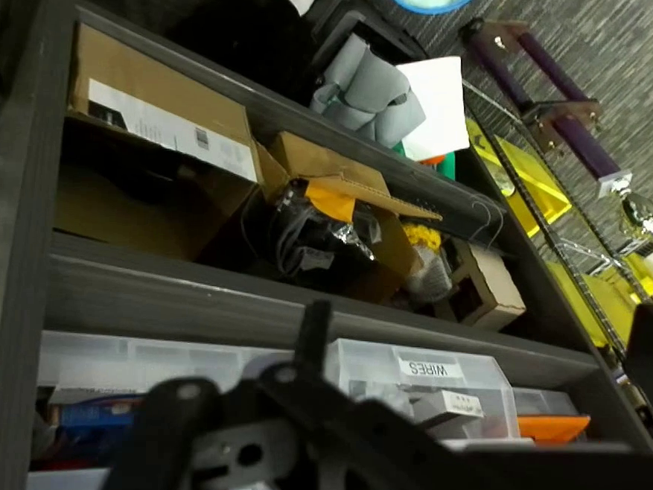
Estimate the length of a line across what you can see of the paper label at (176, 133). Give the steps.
True size ≈ 20.4 cm
Edges: (88, 95), (254, 167)
Size in the image = √((254 − 88)² + (167 − 95)²) = 181 px
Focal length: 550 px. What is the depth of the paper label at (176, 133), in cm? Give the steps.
Distance = focal length × true size ÷ size in the image = 550 × 20.4 ÷ 181 = 62.0 cm
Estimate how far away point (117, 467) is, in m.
0.09
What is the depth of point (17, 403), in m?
0.33
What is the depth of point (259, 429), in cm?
11.2
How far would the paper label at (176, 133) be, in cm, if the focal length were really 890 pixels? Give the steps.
Distance = focal length × true size ÷ size in the image = 890 × 20.4 ÷ 181 = 100.3 cm
